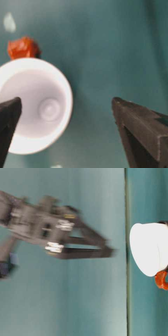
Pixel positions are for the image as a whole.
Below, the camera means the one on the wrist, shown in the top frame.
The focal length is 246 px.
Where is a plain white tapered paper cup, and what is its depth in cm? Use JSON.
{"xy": [30, 103], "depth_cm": 26.6}
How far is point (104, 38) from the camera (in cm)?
28.2
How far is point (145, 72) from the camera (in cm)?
28.9
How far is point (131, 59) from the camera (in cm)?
28.7
